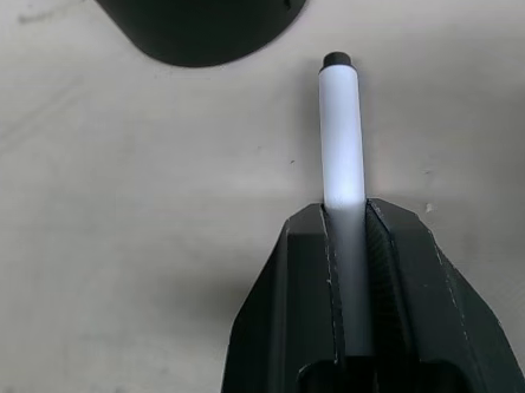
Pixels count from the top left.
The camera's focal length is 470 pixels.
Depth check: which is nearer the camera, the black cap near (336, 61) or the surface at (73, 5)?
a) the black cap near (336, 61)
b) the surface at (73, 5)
a
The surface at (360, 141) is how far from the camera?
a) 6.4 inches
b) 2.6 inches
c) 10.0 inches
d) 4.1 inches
d
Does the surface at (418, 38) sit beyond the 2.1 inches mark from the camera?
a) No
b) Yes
b
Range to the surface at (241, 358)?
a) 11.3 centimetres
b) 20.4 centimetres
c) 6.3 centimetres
c
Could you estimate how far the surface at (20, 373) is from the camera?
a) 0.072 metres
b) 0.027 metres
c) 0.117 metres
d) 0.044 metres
c
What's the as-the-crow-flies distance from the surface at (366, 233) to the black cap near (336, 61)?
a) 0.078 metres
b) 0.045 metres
b
